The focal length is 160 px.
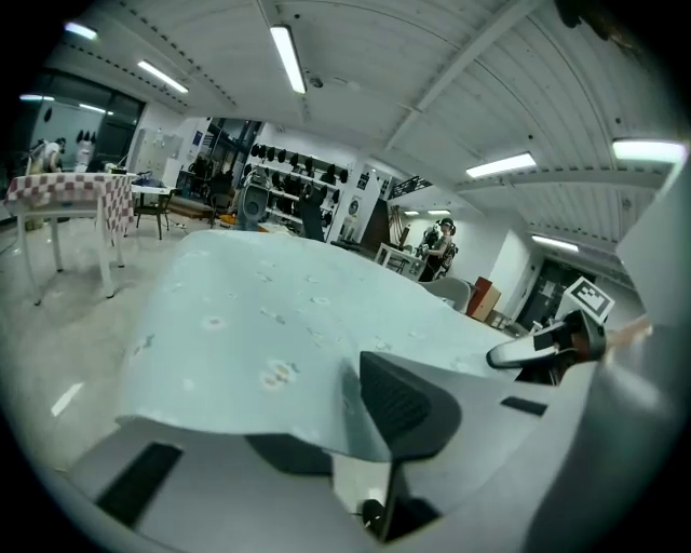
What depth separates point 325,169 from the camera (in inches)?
114.03

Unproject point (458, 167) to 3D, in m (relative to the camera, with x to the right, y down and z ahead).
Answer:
(2.341, -2.232, 2.644)

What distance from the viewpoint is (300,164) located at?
2.73m

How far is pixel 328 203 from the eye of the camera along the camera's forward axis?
9.632 feet

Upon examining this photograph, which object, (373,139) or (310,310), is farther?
(373,139)

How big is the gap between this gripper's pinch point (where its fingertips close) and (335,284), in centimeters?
19.3

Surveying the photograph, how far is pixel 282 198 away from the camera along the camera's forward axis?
299.2 cm

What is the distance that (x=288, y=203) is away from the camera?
10.371ft

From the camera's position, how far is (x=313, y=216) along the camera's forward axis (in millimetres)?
1418

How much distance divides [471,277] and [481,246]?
84.8cm

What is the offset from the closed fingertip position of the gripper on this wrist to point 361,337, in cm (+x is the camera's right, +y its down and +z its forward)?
(0.9, 1.9, 6.8)

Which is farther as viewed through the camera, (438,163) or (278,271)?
(438,163)

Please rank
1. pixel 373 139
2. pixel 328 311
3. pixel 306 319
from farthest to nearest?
pixel 373 139
pixel 328 311
pixel 306 319

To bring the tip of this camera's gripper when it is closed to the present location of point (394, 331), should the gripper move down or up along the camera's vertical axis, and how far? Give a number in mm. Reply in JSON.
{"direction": "down", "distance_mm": 25}

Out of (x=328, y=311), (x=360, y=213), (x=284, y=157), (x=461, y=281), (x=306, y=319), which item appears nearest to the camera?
(x=306, y=319)

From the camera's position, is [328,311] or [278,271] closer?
[328,311]

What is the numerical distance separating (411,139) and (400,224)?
9.936 ft

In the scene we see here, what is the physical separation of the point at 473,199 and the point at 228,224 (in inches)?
212.71

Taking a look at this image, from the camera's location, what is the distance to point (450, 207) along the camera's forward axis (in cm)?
469.2

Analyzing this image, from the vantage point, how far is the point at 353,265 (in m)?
0.50

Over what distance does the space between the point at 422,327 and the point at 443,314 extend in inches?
5.77

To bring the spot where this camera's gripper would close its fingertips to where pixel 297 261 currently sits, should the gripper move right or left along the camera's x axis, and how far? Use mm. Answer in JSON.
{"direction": "left", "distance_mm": 113}

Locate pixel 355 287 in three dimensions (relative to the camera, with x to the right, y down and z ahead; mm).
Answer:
(19, 27, 321)

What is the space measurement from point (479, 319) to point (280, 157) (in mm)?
5759

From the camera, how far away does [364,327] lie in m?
0.20

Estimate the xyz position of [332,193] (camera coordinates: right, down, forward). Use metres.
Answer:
(-0.272, -1.531, 2.894)

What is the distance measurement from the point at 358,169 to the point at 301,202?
2.69 m
